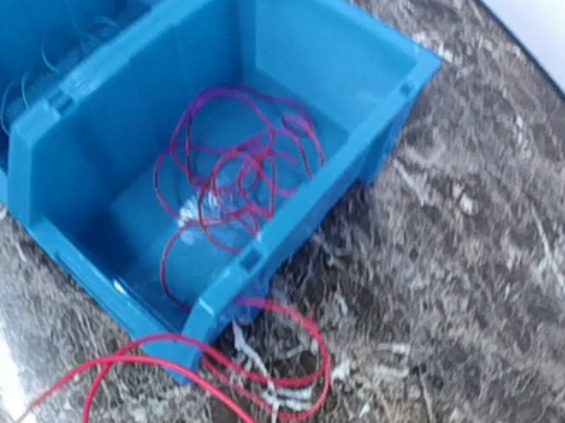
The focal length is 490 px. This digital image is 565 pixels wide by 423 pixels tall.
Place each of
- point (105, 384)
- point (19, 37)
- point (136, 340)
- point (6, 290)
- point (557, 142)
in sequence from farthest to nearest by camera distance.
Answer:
1. point (557, 142)
2. point (19, 37)
3. point (6, 290)
4. point (105, 384)
5. point (136, 340)

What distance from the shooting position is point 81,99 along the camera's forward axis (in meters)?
0.255

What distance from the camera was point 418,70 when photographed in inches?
10.79

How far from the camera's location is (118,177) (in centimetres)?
33.5

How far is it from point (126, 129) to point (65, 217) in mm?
73

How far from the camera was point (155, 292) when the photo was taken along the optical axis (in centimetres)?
32.2

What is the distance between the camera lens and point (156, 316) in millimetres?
315

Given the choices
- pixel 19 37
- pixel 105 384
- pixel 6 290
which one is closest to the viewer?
pixel 105 384

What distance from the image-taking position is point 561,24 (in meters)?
0.411

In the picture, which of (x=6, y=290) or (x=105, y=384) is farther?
(x=6, y=290)

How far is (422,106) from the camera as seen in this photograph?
0.401 m

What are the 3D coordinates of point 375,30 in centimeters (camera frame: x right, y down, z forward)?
(5.8, -11.3, 28.5)

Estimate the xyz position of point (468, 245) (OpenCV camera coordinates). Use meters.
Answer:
(0.141, 0.025, 0.351)

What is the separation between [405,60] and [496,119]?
0.166 meters

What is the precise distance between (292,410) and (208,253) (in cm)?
12.2

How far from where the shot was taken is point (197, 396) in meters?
0.298

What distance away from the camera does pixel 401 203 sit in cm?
36.2

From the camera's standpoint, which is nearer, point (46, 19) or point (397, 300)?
point (397, 300)

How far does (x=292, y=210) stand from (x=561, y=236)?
0.855ft

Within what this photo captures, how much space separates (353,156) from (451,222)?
0.492 feet

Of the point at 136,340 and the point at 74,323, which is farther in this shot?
the point at 74,323

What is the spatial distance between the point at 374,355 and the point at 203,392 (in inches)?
4.62

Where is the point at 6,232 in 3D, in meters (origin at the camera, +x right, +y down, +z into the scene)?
(-0.215, 0.014, 0.337)
